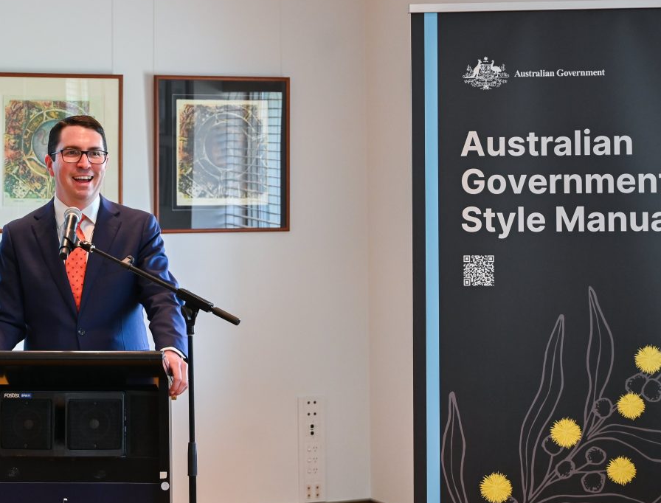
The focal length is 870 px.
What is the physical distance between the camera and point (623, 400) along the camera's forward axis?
2.68 meters

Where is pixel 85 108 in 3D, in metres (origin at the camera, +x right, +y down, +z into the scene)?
(-1.11, -0.65, 3.89)

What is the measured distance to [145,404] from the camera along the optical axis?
2044 millimetres

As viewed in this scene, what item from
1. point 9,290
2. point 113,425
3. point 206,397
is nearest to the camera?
point 113,425

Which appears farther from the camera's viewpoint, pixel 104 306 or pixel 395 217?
pixel 395 217

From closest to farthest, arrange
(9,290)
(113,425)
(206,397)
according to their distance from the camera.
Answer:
(113,425)
(9,290)
(206,397)

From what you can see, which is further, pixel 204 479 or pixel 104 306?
pixel 204 479

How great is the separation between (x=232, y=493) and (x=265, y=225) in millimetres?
1282

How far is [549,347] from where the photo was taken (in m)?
2.70

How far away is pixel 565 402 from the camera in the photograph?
106 inches

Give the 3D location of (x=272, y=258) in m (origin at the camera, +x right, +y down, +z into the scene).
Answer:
(-0.28, 0.03, 4.15)

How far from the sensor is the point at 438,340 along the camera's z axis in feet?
8.93

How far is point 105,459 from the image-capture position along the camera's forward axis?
2.03m

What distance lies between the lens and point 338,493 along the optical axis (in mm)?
4247

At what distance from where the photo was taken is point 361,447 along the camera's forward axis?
168 inches

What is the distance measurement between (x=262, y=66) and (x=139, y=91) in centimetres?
60

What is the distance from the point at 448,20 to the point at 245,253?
1.77m

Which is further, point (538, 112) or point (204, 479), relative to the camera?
point (204, 479)

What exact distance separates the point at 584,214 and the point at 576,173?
0.13 meters

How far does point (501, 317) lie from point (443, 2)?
71.5 inches

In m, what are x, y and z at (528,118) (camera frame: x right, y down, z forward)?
(0.61, -0.41, 2.70)

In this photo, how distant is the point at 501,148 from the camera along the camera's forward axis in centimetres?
270

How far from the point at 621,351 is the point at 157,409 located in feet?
4.75
